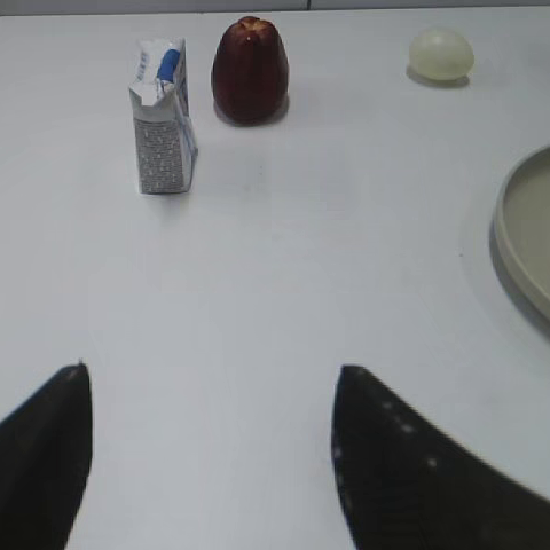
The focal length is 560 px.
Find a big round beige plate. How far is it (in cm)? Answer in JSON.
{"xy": [533, 235], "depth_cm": 40.4}
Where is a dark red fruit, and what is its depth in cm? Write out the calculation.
Position in the image: (250, 71)
Edge pixels: (211, 71), (288, 71)
Span in the image = 288 - 211 = 77 px
True span ~ 6.7 cm
Distance = focal length * true span / span in the image = 560 * 6.7 / 77 = 48.7 cm
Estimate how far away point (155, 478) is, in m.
0.302
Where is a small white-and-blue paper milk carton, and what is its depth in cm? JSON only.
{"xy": [162, 120], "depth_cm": 39.6}
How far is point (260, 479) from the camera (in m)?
0.302
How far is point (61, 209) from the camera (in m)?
0.441
